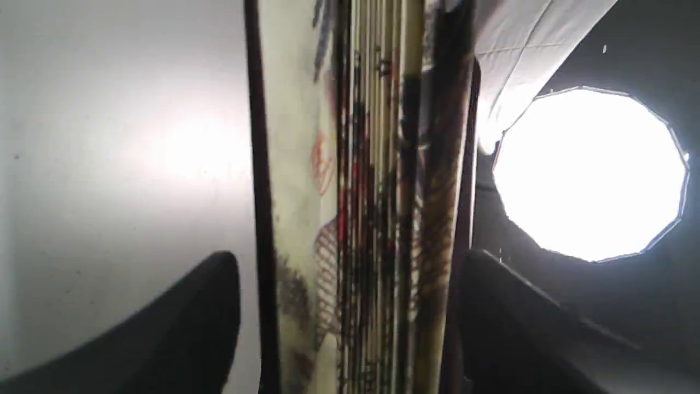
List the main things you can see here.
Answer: Layered illustrated object, bright light, pale surface, two dark gripper fingers
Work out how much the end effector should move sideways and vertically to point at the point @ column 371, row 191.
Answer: That's 0.007 m right and 0.012 m up.
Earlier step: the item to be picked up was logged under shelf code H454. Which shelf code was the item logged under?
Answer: The item was logged under shelf code H454.
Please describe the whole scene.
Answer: A tall, layered object with printed pictures stands upright in the middle, between two blurry dark fingers. A smooth, pale grey surface is on the left. On the right, a bright, roughly round light shines against a dark background, with some white material above it.
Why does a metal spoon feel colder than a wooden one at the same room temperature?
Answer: Metal conducts heat away from your hand faster than wood does.
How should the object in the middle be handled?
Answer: Gently, keeping its layers together
